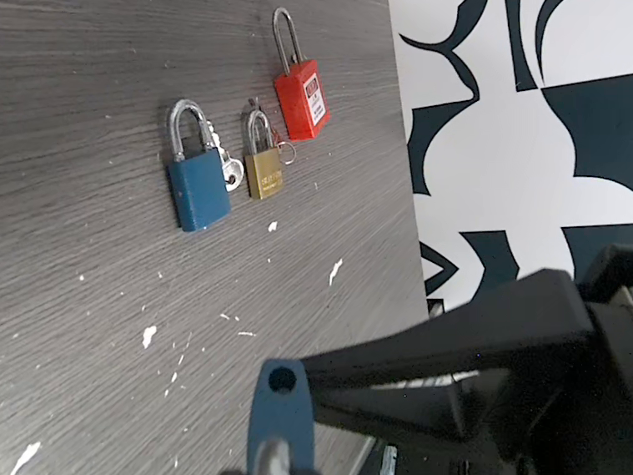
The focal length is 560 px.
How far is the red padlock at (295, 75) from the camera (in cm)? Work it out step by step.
True size: about 9.9 cm
Edge pixels: (280, 7), (310, 138)
Apparent size = sqrt((310 - 280)^2 + (138 - 7)^2) = 134 px
Distance = focal length * true size / apparent size = 560 * 9.9 / 134 = 41.4 cm
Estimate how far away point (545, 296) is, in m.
0.138
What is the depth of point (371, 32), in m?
0.623
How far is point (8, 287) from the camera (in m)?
0.204
